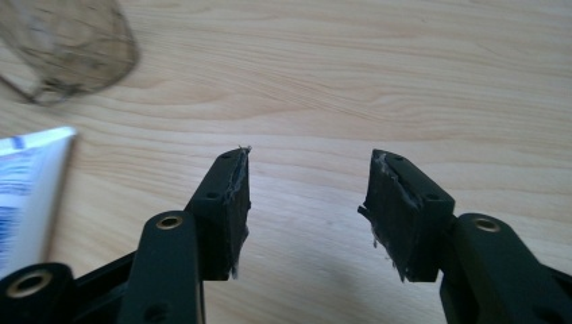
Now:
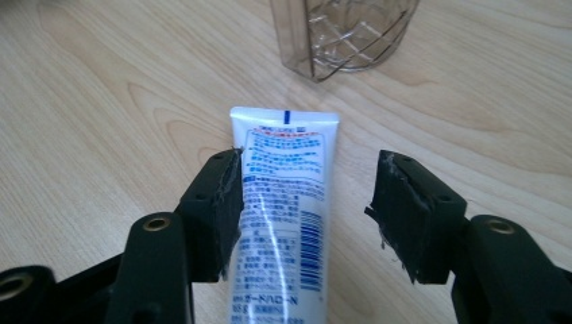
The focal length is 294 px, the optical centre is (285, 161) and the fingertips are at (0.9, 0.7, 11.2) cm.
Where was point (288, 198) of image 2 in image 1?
out of view
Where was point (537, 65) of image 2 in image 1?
[247, 46]
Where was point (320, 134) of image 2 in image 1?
[46, 145]
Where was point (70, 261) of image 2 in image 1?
out of view
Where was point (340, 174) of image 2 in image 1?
[76, 174]
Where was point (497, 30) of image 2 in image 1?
[217, 31]
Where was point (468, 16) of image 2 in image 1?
[196, 28]
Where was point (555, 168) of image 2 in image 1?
[261, 110]
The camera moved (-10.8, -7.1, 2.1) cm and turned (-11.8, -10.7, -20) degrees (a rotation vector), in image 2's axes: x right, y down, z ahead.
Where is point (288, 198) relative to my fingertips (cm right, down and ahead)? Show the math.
Same point in image 1: out of view, so can't triangulate
Depth by eye: about 13.0 cm
Right of the camera = (x - centre x) * depth / focal length = (288 - 285) * 13.0 / 294 = 0.1 cm
Down from the camera = (y - centre y) * depth / focal length = (198 - 161) * 13.0 / 294 = 1.6 cm
From the fingertips = (right, down, depth) - fingertips = (0.1, 1.6, 13.0) - (0.9, 0.7, 11.2) = (-0.8, 0.9, 1.8) cm
Would closing now pinch that exact spot? maybe
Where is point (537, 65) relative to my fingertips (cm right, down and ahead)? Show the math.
Same point in image 1: (247, 46)
Lens distortion: small
Without the rotation = (247, 46) rotated by (11.8, 10.7, 20) degrees = (358, -28)
Parallax in x = 358 - 537 = -179 px
Pixels from centre = 358 - 285 = 73 px
Depth = (focal length * move right - pixels from centre * move ahead) / parallax = (294 * (-10.8) - 73 * 2.1) / (-179) = (-3175.2 - 153.3) / (-179) = -3328.5 / (-179) = 18.6 cm
Right of the camera: about 16.1 cm
Down from the camera: about -6.2 cm
From the fingertips = (right, down, depth) - fingertips = (16.1, -6.2, 18.6) - (0.9, 0.7, 11.2) = (15.2, -6.9, 7.4) cm
Would closing now pinch that exact spot? no
